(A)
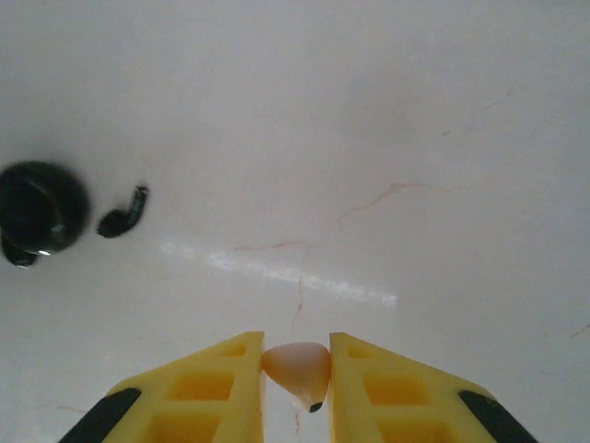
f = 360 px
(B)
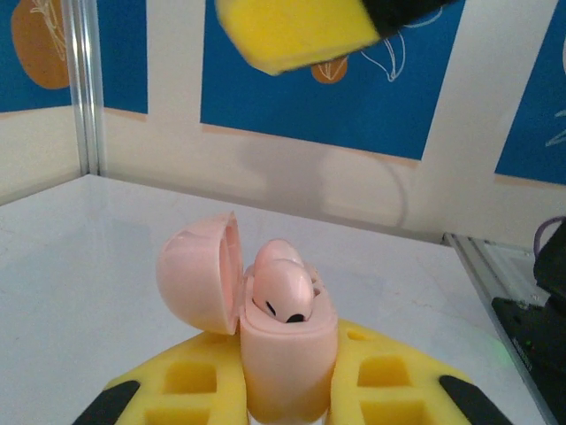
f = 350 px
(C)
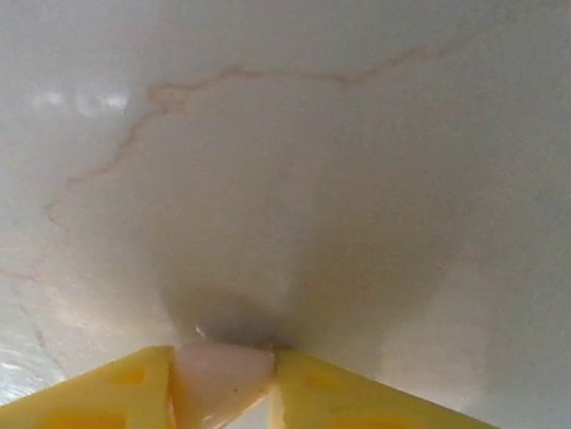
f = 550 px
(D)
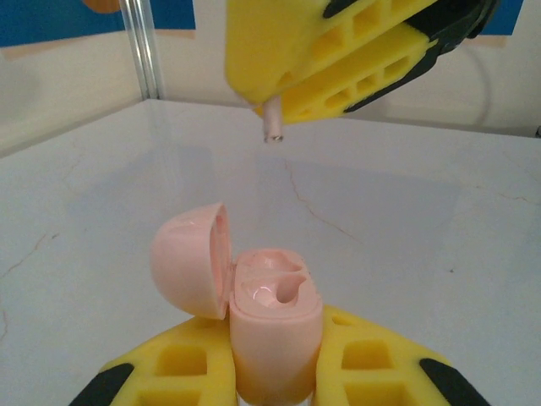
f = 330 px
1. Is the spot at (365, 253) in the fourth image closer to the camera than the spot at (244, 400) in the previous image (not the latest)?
no
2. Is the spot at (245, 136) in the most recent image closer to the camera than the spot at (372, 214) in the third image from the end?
yes
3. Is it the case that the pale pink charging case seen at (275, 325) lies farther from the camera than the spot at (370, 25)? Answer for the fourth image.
no
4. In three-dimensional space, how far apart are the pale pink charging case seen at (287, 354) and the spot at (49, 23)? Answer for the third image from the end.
75.3 centimetres
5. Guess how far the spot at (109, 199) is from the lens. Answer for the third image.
7.4 centimetres
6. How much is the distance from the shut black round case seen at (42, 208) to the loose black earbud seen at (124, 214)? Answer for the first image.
3.7 centimetres
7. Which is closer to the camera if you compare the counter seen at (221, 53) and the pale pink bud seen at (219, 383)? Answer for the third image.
the counter
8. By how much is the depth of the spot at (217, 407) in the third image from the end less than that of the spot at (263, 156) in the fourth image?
38.3 centimetres
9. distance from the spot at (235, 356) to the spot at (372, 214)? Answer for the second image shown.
62.2 centimetres
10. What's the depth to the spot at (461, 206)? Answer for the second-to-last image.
6.9 centimetres
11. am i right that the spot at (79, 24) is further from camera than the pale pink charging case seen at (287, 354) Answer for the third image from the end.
yes
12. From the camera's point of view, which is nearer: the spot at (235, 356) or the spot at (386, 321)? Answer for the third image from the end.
the spot at (235, 356)
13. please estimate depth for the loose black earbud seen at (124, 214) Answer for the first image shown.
18.6 centimetres
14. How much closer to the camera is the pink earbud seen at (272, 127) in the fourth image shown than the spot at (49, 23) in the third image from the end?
48.7 centimetres
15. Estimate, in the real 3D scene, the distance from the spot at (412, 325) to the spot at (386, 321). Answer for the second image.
2.9 centimetres
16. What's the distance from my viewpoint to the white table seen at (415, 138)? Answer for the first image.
14.8 centimetres
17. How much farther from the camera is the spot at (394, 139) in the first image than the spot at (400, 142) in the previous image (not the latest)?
8.7 centimetres
